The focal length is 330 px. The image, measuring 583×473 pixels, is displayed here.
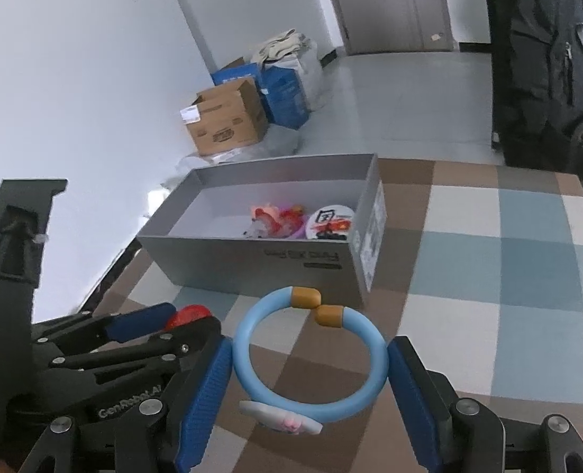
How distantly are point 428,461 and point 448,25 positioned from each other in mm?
2496

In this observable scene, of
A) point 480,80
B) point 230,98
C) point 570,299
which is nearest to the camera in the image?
point 570,299

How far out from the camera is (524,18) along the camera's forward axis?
24.7cm

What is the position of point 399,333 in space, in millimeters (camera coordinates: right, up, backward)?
(66, -59, -186)

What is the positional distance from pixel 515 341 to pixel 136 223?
1174mm

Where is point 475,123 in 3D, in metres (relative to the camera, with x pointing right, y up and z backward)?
(0.727, 0.468, -1.102)

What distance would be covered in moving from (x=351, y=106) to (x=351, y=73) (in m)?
0.591

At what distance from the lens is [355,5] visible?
193.6 centimetres

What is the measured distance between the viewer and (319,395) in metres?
0.173

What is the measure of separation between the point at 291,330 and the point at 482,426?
0.535 feet

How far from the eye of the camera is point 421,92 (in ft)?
4.705

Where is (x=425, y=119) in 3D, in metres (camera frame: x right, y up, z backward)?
(0.548, 0.499, -1.220)

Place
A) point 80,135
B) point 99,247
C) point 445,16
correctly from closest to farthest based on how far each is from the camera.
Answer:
1. point 80,135
2. point 99,247
3. point 445,16

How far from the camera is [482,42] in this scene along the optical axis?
5.524 ft

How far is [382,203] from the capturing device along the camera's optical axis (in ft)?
0.811

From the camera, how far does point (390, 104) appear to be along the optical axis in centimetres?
139.9

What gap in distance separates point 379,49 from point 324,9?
0.519 meters

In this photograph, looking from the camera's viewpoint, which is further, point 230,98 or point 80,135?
point 230,98

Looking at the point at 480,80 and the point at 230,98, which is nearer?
the point at 230,98

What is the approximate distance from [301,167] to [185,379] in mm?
205

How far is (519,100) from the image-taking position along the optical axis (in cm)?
34.2

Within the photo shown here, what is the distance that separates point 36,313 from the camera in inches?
30.40

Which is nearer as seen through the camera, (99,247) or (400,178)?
(400,178)
